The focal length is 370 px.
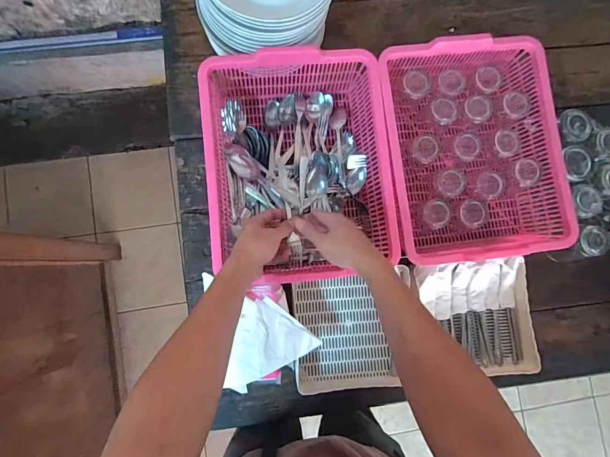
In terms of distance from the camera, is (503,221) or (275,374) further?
(503,221)

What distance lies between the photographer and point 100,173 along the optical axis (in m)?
1.36

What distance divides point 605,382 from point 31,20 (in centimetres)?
235.1

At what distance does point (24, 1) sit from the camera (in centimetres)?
105.6

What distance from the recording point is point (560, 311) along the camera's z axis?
74.4cm

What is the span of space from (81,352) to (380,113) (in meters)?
0.96

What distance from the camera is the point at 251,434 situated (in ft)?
2.22

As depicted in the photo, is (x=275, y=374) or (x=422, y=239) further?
(x=422, y=239)

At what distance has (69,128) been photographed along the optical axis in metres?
1.42

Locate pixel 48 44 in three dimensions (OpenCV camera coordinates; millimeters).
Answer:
(-864, -619, 1219)

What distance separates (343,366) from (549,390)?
118.3cm

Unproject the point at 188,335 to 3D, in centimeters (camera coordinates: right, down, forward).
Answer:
(-12.6, 11.6, 39.6)

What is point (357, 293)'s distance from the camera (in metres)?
0.64

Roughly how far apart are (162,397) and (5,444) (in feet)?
2.06

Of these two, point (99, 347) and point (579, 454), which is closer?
point (99, 347)

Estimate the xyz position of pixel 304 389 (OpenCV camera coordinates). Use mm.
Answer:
(-2, 279, 639)

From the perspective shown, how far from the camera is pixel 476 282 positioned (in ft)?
2.27

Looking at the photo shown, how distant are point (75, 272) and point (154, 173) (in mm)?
498

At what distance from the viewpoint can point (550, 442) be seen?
1397 mm

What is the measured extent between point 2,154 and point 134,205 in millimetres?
555

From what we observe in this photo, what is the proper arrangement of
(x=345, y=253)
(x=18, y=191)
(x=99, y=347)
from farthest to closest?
1. (x=18, y=191)
2. (x=99, y=347)
3. (x=345, y=253)

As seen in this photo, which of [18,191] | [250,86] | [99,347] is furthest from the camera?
[18,191]

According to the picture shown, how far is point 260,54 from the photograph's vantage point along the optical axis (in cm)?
61.5
